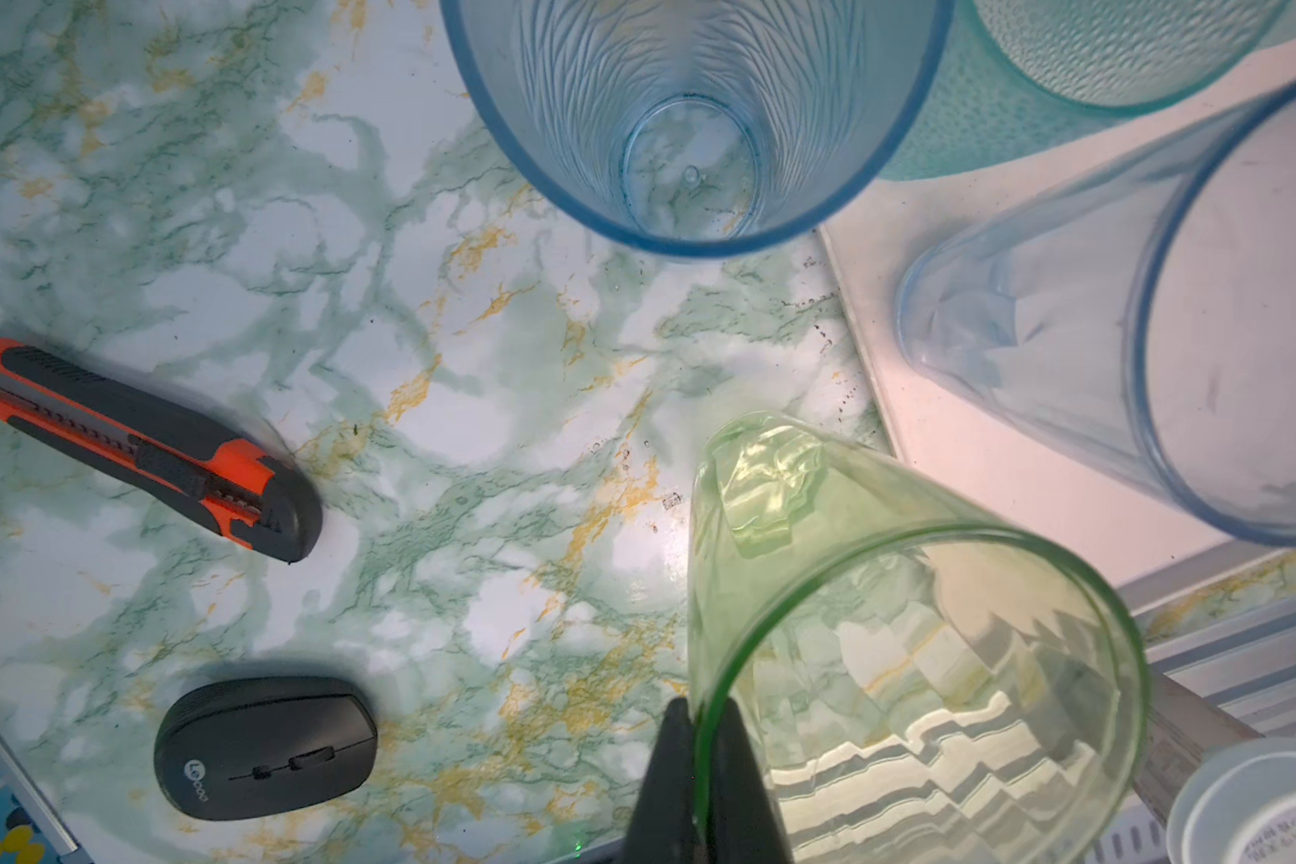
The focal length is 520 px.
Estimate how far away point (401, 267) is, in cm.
22.2
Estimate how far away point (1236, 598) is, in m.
0.268
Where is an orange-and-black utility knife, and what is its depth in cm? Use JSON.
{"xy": [146, 440], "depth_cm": 21.8}
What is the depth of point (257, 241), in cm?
21.8
